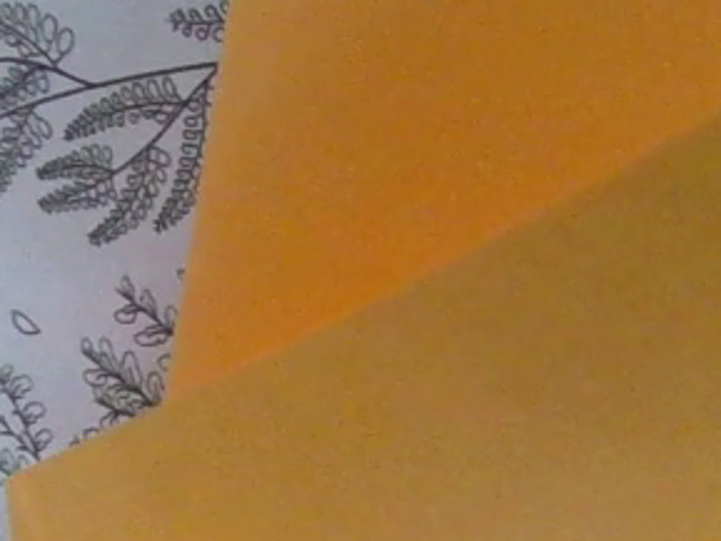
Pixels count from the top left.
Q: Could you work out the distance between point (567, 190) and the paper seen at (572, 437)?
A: 2.0 cm
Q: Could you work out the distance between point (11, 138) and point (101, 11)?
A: 1.9 cm
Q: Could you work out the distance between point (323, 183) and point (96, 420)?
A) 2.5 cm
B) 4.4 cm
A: B) 4.4 cm
